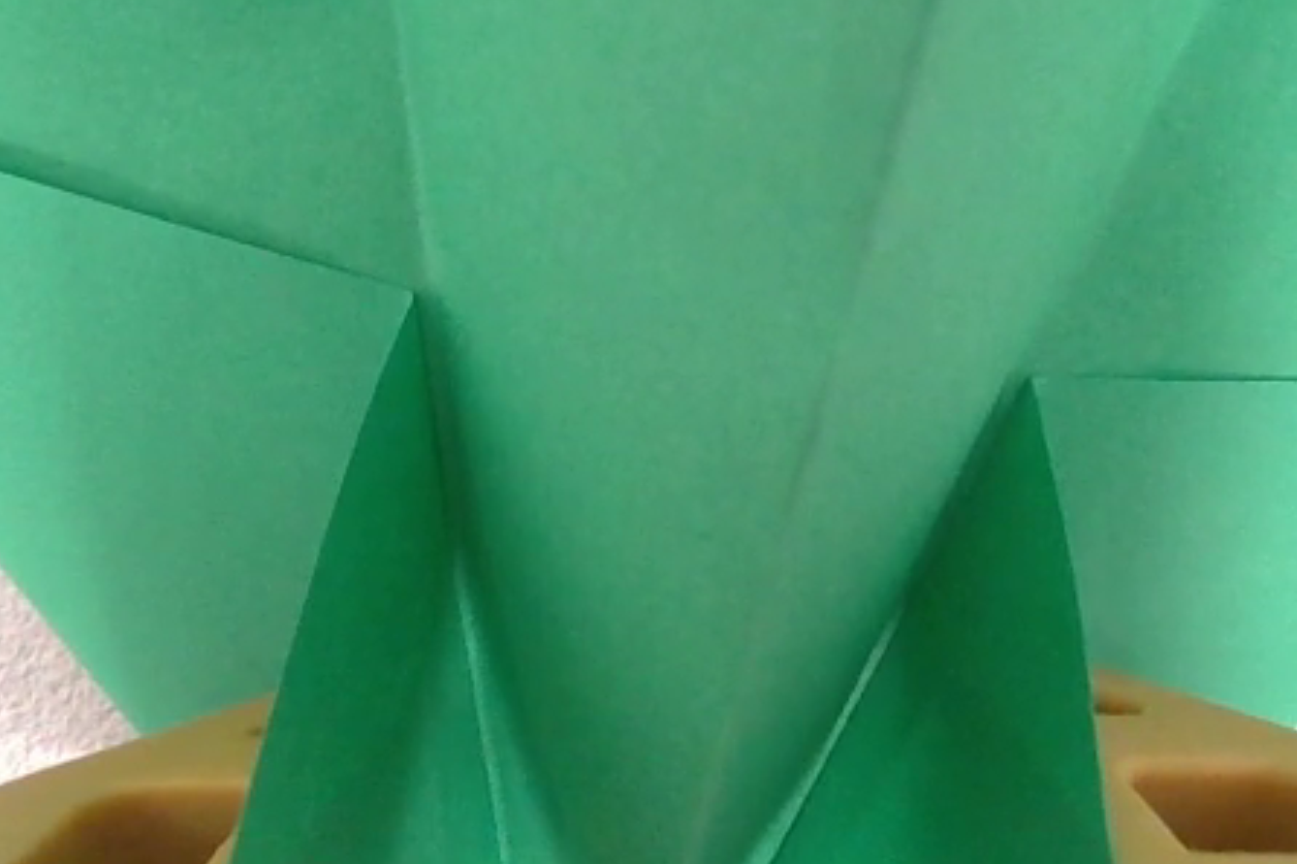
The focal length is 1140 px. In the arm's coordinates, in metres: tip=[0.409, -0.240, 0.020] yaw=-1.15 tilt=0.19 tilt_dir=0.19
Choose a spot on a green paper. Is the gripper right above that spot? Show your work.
Green paper: at (1263, 530)
Where the gripper would land: (684, 703)
Error right in the picture ~ 0.045 m
Error up in the picture ~ 0.017 m
Picture right, in the arm's axes = (cos(yaw), sin(yaw)) = (cos(-1.15), sin(-1.15)) = (0.408, -0.913)
Picture up, in the arm's axes = (-sin(yaw), cos(yaw)) = (0.913, 0.408)
Move = error right * picture right + error up * picture up = 0.045 * (0.408, -0.913) + 0.017 * (0.913, 0.408) = (0.034, -0.034) m
New position = tip + move = (0.409, -0.240) + (0.034, -0.034) = (0.443, -0.274) m
Length of the move = sqrt(0.034**2 + (-0.034)**2) = 0.048 m
Lined up (within 0.02 m)? 0.048 >= 0.02, so no
